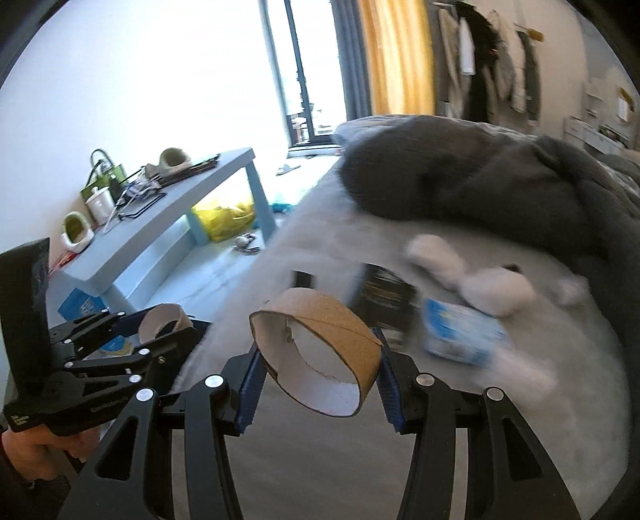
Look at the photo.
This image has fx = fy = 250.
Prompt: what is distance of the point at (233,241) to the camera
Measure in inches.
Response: 46.6

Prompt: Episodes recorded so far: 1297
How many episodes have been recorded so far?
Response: So far, 1297 episodes have been recorded.

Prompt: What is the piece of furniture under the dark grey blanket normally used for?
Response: Sleeping on

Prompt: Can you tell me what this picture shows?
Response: A gripper holds a cardboard ring over a bed in a bright bedroom, with a bench along the wall to the left and clothes hanging at the back.

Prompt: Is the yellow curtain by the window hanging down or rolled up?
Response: Hanging down

